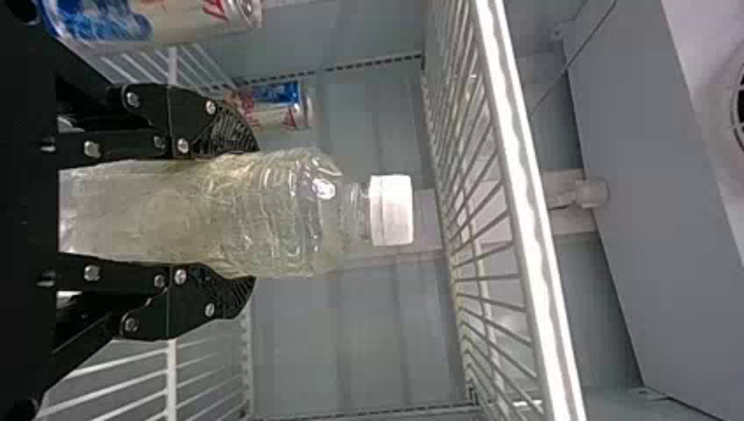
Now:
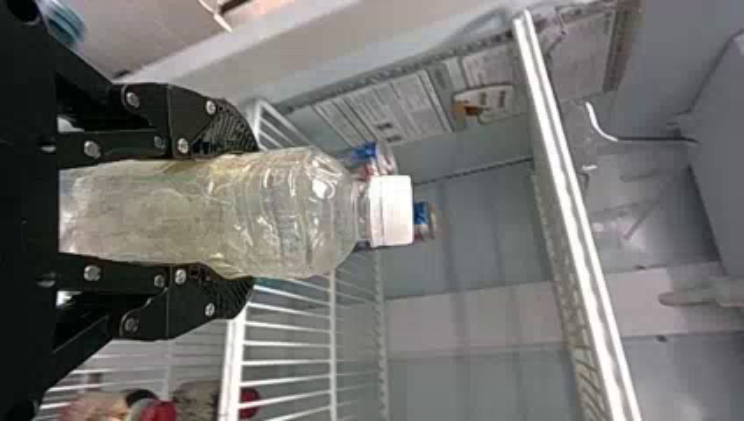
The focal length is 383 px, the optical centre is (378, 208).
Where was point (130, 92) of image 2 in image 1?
on the gripper
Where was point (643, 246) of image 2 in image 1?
hidden
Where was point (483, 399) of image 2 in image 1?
[359, 313]
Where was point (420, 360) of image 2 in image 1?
[291, 278]
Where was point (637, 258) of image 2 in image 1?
hidden
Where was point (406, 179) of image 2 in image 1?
moved
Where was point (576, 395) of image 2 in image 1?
[450, 301]
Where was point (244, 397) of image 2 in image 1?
hidden
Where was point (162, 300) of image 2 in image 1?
on the gripper
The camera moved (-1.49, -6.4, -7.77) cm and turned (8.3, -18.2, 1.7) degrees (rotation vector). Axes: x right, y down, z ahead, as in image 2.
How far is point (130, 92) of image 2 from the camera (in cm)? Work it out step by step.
Same point in image 1: it moves with the camera, so can't triangulate
Depth ≈ 11.7 cm
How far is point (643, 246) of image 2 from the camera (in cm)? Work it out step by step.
Same point in image 1: hidden, so can't triangulate
Depth ≈ 52.0 cm
